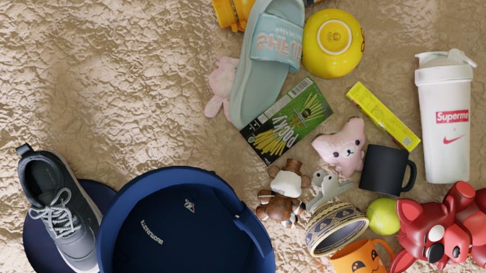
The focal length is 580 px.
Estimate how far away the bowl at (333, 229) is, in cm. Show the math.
Edge pixels: (307, 249), (363, 213)
Real size ≈ 11.2 cm
Size in the image = √((363 - 307)² + (249 - 213)²) = 67 px
Distance = focal length · real size / size in the image = 580 · 11.2 / 67 = 97.0 cm
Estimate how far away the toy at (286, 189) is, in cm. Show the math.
Edge pixels: (293, 158), (276, 221)
Real size ≈ 11.3 cm
Size in the image = √((293 - 276)² + (221 - 158)²) = 65 px
Distance = focal length · real size / size in the image = 580 · 11.3 / 65 = 100.8 cm
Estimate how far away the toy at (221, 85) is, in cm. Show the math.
Edge pixels: (224, 56), (214, 116)
Real size ≈ 10.4 cm
Size in the image = √((224 - 214)² + (116 - 56)²) = 61 px
Distance = focal length · real size / size in the image = 580 · 10.4 / 61 = 98.9 cm
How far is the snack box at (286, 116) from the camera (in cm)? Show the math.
Edge pixels: (252, 149), (321, 92)
Real size ≈ 15.1 cm
Size in the image = √((321 - 252)² + (149 - 92)²) = 89 px
Distance = focal length · real size / size in the image = 580 · 15.1 / 89 = 98.4 cm
